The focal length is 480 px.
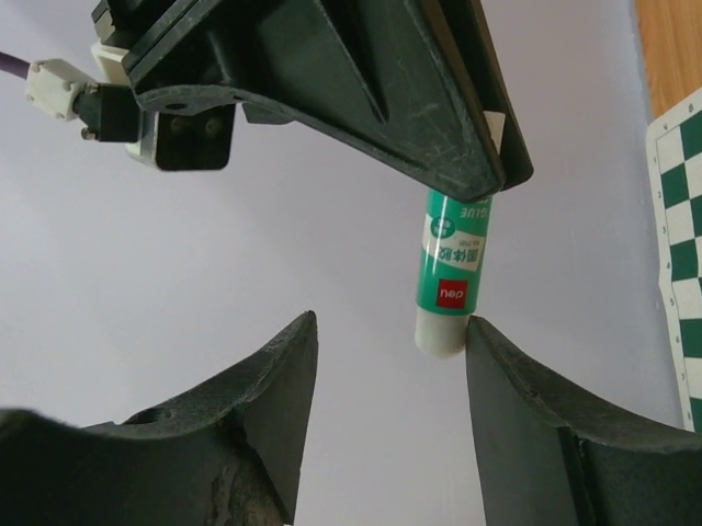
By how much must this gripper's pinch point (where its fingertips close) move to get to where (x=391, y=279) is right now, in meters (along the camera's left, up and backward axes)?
(-0.028, 0.002, -0.333)

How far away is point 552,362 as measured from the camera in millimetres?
460

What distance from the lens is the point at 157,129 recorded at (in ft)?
0.675

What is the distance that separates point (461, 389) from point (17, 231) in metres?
0.469

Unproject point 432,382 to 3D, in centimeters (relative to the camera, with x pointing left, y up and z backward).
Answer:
(-8.1, -11.8, -46.1)

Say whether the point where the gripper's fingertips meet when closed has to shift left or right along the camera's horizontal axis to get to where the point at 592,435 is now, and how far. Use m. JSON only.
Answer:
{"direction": "right", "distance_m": 0.019}

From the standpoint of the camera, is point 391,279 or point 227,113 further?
point 391,279

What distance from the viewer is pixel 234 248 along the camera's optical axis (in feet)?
1.618

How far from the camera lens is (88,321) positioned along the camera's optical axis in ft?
1.593

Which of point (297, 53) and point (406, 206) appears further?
point (406, 206)

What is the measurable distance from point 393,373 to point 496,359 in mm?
374

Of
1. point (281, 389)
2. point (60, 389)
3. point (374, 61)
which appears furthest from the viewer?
point (60, 389)

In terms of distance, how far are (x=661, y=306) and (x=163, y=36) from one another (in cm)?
50.8

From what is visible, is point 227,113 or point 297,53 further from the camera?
point 227,113

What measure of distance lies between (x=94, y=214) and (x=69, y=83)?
33.7 centimetres

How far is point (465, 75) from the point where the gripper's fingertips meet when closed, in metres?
0.075

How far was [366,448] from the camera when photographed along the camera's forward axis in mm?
453

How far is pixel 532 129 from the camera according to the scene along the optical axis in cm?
50.4

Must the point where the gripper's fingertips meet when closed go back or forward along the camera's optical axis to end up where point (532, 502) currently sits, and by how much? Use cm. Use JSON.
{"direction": "back", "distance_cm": 7.6}

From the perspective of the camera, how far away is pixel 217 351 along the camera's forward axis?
476 millimetres

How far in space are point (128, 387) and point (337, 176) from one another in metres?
0.290

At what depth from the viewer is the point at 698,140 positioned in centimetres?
40.0

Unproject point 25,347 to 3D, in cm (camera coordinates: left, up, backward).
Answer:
(31.1, -8.2, -48.4)

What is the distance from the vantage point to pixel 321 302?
48.0 centimetres

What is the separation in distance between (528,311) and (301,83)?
39.6cm

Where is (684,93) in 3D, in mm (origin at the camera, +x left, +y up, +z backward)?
(-316, 161, -417)

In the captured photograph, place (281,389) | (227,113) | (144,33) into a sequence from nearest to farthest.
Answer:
(281,389)
(144,33)
(227,113)
